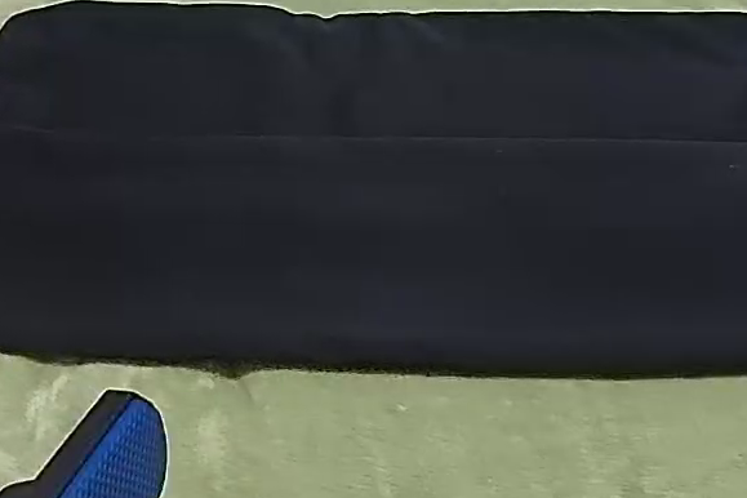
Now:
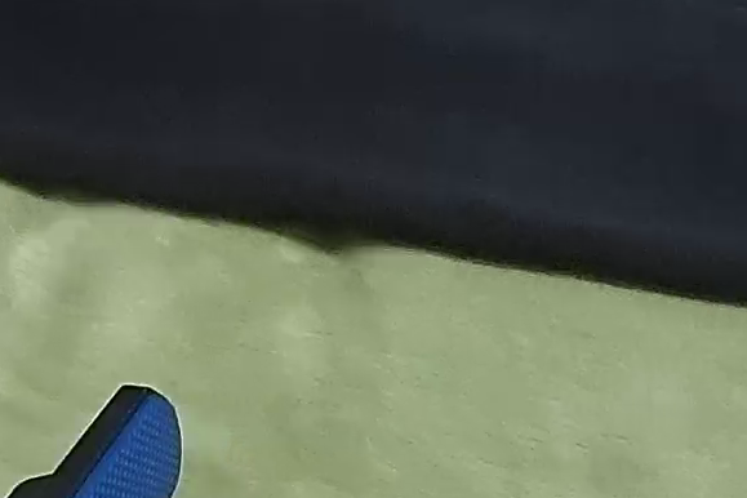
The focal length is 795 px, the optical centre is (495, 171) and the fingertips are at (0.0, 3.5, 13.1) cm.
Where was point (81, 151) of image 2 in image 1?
[70, 328]
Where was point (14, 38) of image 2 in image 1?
[8, 253]
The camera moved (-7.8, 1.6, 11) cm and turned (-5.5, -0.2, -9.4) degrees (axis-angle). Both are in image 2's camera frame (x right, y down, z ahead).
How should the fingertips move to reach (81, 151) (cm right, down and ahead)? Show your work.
Match in image 1: (70, 328)
Lens distortion: too large to triangulate
Depth ≈ 23.0 cm
Right of the camera ≈ -13.3 cm
Down from the camera ≈ -0.7 cm
From the fingertips = (right, down, depth) − fingertips = (-13.3, -0.7, 23.0) − (0.0, 3.5, 13.1) = (-13.3, -4.2, 9.9) cm
Between the fingers? no
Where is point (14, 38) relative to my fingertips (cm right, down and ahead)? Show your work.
Match in image 1: (8, 253)
Lens distortion: too large to triangulate
Depth ≈ 25.1 cm
Right of the camera ≈ -17.7 cm
Down from the camera ≈ -4.9 cm
From the fingertips = (right, down, depth) − fingertips = (-17.7, -4.9, 25.1) − (0.0, 3.5, 13.1) = (-17.7, -8.4, 12.0) cm
Between the fingers? no
